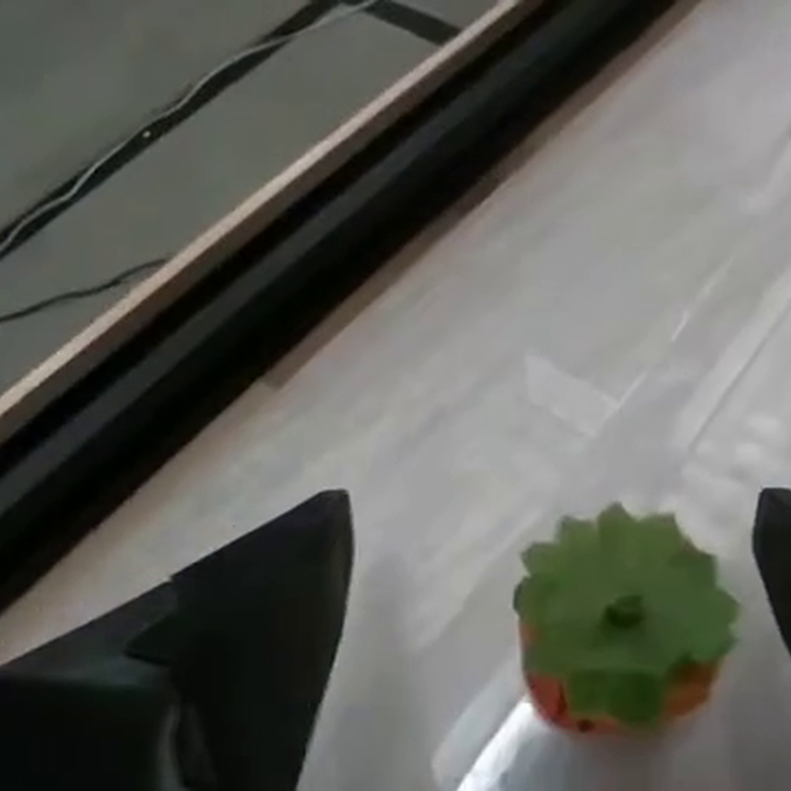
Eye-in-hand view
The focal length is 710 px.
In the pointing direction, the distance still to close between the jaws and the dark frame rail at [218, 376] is 2 in.
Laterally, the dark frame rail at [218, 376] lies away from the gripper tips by 3 in left.
